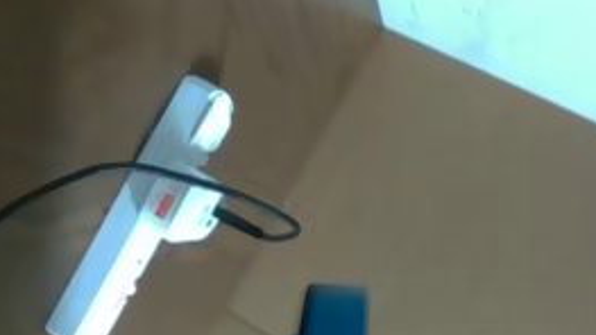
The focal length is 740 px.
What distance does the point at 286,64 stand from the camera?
69.7 centimetres

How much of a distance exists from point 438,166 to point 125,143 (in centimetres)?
50.4

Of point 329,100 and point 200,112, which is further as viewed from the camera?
point 329,100

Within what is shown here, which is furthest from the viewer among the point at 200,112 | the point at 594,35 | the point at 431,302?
the point at 431,302

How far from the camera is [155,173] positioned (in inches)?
19.11

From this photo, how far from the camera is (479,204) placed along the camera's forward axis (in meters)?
0.882

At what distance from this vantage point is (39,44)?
355 mm

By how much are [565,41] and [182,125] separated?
392 mm

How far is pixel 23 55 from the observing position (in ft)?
1.143

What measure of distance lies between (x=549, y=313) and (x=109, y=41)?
24.68 inches

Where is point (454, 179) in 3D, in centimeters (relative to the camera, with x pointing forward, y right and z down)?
(89.4, 18.9, 1.5)

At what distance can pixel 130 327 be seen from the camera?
2.164 ft

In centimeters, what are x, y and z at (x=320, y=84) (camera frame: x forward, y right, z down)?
(83.7, 2.5, -9.4)

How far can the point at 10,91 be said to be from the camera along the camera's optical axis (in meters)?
0.351

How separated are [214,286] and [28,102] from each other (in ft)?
1.636

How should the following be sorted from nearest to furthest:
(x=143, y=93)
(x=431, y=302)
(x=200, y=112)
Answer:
(x=143, y=93)
(x=200, y=112)
(x=431, y=302)

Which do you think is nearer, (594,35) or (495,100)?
(594,35)

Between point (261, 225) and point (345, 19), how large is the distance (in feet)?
0.873

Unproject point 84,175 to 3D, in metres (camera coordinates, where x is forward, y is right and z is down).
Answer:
(0.453, -0.132, 0.005)

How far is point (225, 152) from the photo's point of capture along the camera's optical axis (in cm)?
66.8

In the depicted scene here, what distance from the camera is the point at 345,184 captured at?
0.920 meters

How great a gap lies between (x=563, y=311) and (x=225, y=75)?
49.9 cm

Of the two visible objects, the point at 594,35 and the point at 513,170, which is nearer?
the point at 594,35
